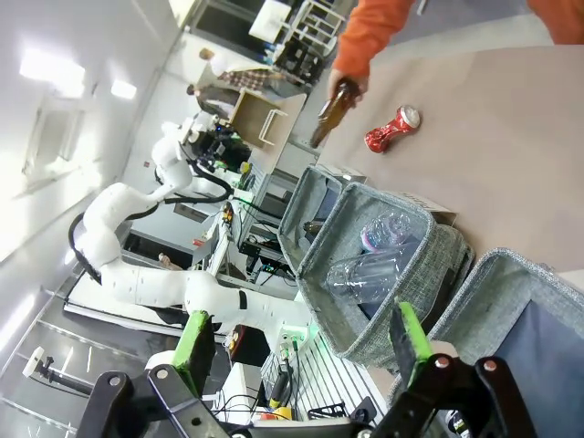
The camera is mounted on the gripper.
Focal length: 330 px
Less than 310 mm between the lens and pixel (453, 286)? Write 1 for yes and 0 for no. 0
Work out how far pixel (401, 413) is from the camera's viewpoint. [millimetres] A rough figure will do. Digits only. 76
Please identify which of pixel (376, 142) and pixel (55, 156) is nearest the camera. pixel (376, 142)
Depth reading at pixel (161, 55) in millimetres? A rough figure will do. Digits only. 4423
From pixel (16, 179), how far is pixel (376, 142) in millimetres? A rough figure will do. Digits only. 2803
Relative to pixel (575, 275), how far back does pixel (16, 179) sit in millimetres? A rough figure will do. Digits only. 1775
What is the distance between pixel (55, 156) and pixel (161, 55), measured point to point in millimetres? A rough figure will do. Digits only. 2738
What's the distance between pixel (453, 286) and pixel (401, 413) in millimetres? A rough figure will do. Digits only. 370
